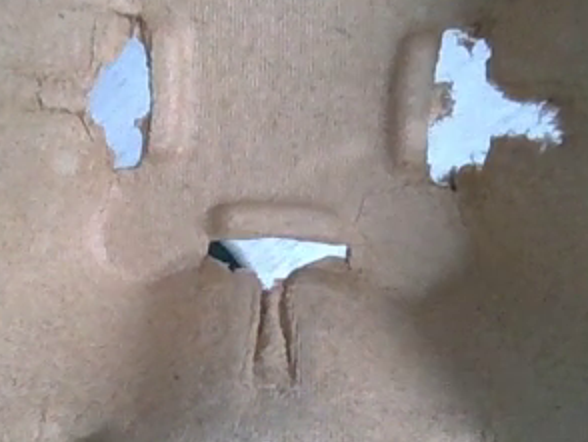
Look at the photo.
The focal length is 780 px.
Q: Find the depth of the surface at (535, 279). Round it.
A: 4 in
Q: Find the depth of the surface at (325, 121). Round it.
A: 4 in
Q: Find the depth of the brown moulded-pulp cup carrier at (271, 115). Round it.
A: 4 in
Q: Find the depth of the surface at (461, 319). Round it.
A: 4 in
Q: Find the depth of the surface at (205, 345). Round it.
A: 4 in
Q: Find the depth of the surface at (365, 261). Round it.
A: 4 in
